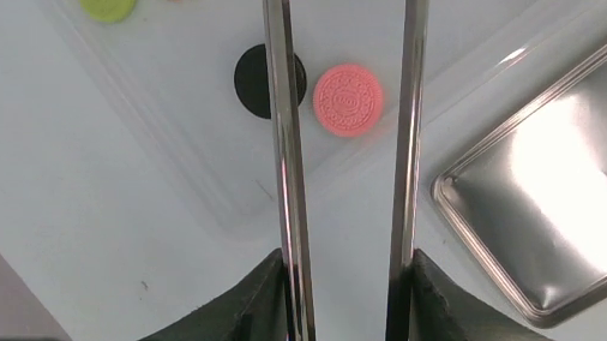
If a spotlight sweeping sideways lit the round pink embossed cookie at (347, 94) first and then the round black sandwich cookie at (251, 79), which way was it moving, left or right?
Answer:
left
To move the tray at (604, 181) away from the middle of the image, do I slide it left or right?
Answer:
right
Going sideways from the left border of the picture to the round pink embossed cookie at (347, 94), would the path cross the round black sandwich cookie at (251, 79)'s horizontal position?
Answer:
yes
